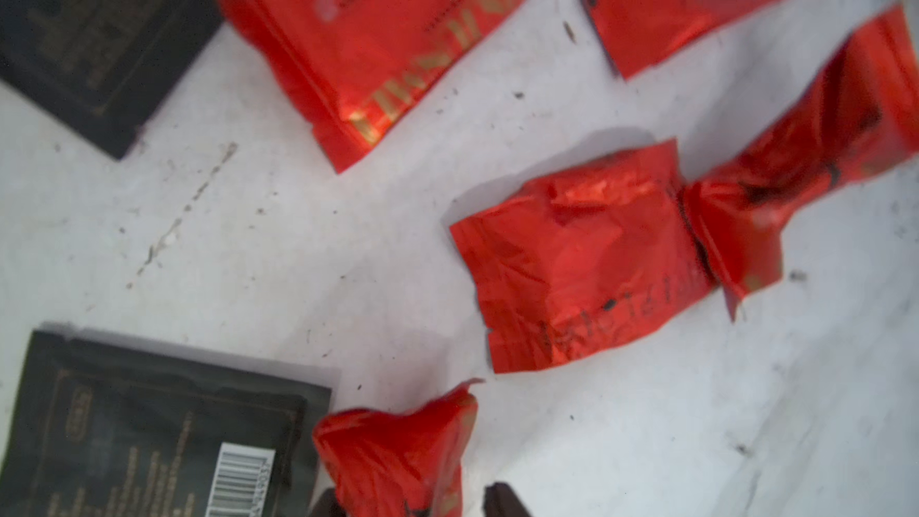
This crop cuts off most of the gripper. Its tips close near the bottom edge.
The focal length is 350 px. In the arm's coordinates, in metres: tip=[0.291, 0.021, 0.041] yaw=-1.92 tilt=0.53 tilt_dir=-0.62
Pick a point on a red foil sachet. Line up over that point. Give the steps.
Red foil sachet: pixel (397, 448)
Spot straight below the gripper: (416, 503)
Gap right in the image: about -0.007 m
Gap up in the image: about 0.020 m
Image right, in the arm's axes = (cos(yaw), sin(yaw)) = (cos(-1.92), sin(-1.92)) = (-0.342, -0.940)
Image up, in the arm's axes = (-sin(yaw), cos(yaw)) = (0.940, -0.342)
Move = gap right * image right + gap up * image up = -0.007 * (-0.342, -0.940) + 0.020 * (0.940, -0.342) = (0.021, 0.000) m
Goal = tip + move = (0.291, 0.021) + (0.021, 0.000) = (0.312, 0.021) m
Distance to move = sqrt(0.021^2 + 0.000^2) = 0.021 m
Lined up to begin with (within 0.02 m)? 0.021 >= 0.02, so no
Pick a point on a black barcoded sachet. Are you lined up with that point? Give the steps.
Black barcoded sachet: pixel (138, 476)
Spot straight below the gripper: (416, 503)
Gap right in the image: about -0.083 m
Gap up in the image: about 0.002 m
Image right, in the arm's axes = (cos(yaw), sin(yaw)) = (cos(-1.92), sin(-1.92)) = (-0.342, -0.940)
Image up, in the arm's axes = (-sin(yaw), cos(yaw)) = (0.940, -0.342)
Move = gap right * image right + gap up * image up = -0.083 * (-0.342, -0.940) + 0.002 * (0.940, -0.342) = (0.030, 0.077) m
Goal = tip + move = (0.291, 0.021) + (0.030, 0.077) = (0.321, 0.098) m
Distance to move = sqrt(0.030^2 + 0.077^2) = 0.083 m
Lined up (within 0.02 m)? 0.083 >= 0.02, so no
